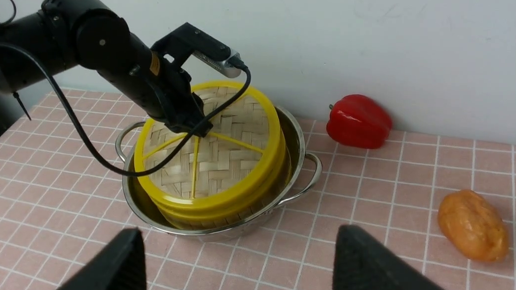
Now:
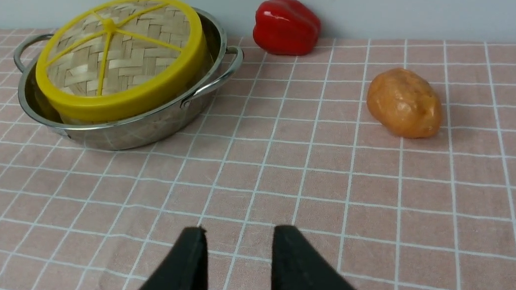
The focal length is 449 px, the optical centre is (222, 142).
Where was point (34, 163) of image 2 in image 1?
hidden
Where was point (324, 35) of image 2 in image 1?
[394, 126]
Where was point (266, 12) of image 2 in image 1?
[341, 112]
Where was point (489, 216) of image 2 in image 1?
out of view
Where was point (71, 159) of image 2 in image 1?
[165, 245]
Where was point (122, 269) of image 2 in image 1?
out of view
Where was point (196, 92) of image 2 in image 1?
[280, 202]
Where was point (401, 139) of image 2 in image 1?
[468, 259]
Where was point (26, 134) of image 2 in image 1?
[124, 212]
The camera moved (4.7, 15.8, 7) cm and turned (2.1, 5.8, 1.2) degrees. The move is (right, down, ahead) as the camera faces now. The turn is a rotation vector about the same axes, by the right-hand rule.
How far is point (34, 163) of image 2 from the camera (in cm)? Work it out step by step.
Same point in image 1: hidden, so can't triangulate
Estimated depth ≈ 59.3 cm
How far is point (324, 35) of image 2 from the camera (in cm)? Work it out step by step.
Same point in image 1: (394, 126)
Lens distortion: small
Without the rotation = (394, 126) rotated by (-2.1, -5.8, -1.2) degrees = (343, 140)
Disparity in y = 140 - 35 = 105 px
Pixels from centre = 140 - 142 = -2 px
Depth = (focal length * move down - pixels from centre * move ahead) / disparity = (449 * 15.8 - (-2) * 7) / 105 = (7094.2 - (-14)) / 105 = 7108.2 / 105 = 67.7 cm
